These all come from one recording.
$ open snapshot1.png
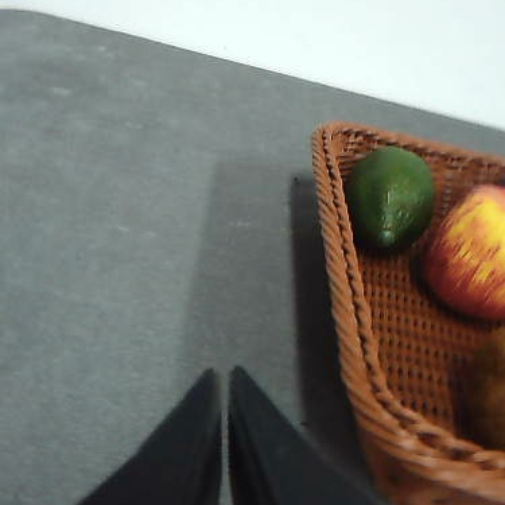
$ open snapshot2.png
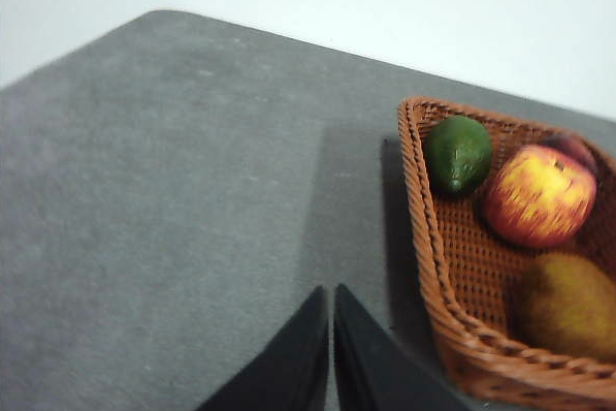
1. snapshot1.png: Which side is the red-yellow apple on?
right
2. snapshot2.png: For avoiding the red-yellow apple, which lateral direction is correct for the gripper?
left
